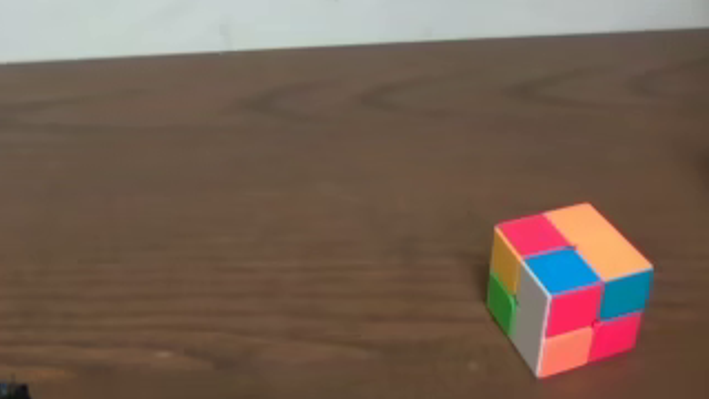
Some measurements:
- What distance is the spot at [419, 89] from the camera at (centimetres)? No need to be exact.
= 54
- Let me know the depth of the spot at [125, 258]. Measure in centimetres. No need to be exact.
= 39
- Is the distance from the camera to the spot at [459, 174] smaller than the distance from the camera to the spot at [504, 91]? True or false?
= True
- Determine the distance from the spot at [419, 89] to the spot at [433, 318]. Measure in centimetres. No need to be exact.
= 24
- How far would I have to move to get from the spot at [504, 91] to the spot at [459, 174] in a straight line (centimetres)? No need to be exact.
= 12
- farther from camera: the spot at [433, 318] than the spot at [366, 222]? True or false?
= False
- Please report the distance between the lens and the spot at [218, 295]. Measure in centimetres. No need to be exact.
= 36
